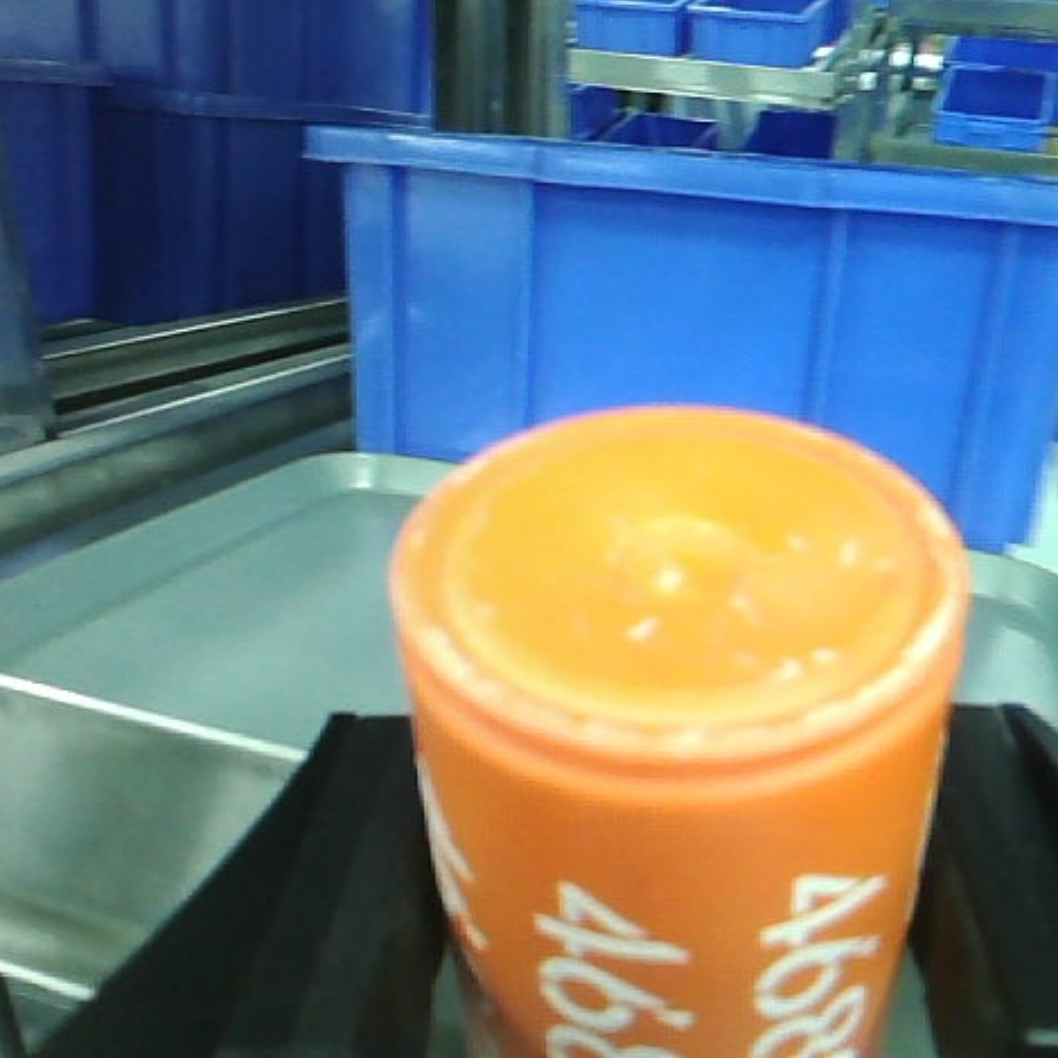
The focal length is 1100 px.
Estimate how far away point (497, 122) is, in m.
0.951
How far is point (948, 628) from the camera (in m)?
0.082
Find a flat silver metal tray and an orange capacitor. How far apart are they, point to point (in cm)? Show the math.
Flat silver metal tray: at (213, 619), depth ~ 39.5 cm
Orange capacitor: at (680, 720), depth ~ 7.3 cm
Difference in the image plane ~ 16.4 cm
Depth difference = 39.5 - 7.3 = 32.2 cm
Total distance = sqrt(difference in the image plane**2 + depth difference**2) = sqrt(16.4**2 + 32.2**2) = 36.1 cm
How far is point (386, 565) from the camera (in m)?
0.445
